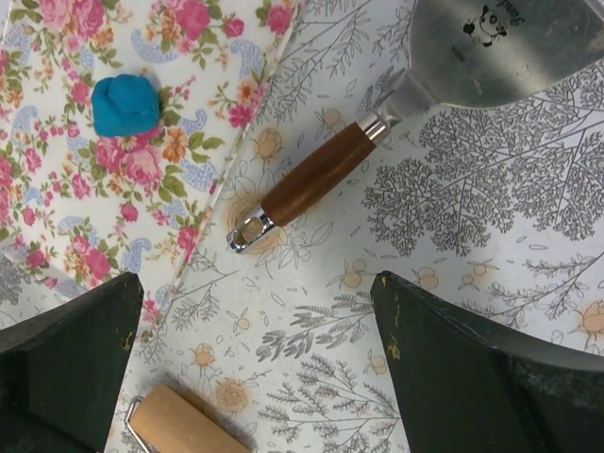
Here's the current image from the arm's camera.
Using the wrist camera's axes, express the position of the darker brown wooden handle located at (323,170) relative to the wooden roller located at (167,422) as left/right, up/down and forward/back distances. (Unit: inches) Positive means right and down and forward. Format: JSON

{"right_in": 4.2, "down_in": -7.1, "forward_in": -2.4}

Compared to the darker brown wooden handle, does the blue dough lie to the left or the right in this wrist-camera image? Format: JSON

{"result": "left"}

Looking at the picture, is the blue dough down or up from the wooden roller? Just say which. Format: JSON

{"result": "up"}

